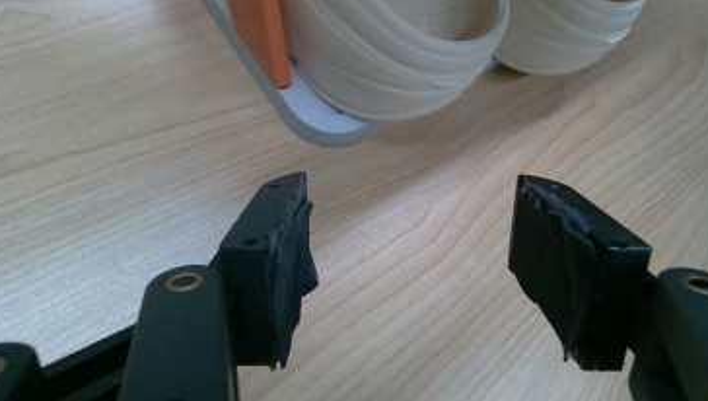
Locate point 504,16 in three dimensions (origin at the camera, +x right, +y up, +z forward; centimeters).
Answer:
(6.1, 7.5, 16.8)

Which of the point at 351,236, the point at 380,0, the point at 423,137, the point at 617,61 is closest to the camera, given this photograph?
the point at 380,0

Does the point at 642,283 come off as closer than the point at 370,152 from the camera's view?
Yes

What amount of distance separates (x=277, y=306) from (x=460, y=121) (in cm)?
17.5

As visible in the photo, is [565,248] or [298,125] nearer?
[565,248]

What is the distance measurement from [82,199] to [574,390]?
21.6 cm

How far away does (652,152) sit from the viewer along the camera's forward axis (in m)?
0.268

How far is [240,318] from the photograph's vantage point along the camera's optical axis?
75mm

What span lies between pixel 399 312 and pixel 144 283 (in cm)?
9.7

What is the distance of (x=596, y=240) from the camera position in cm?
7.3

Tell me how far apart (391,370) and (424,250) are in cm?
5.3

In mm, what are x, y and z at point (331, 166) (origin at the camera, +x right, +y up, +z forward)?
(-10, 15, 190)

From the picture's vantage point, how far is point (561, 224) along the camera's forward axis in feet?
0.269

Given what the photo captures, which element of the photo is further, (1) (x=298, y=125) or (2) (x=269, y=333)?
(1) (x=298, y=125)

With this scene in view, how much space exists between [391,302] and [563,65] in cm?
15.6

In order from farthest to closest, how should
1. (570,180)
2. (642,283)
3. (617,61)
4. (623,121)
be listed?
(617,61) → (623,121) → (570,180) → (642,283)

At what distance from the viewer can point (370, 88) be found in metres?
0.168

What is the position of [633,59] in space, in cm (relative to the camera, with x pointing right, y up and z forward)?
(20.7, 10.5, 30.3)

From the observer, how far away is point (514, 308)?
0.191 meters

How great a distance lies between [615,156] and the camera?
0.255m

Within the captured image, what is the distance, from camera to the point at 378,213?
0.617 ft

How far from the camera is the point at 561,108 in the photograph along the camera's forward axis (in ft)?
0.838

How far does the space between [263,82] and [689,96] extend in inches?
12.58
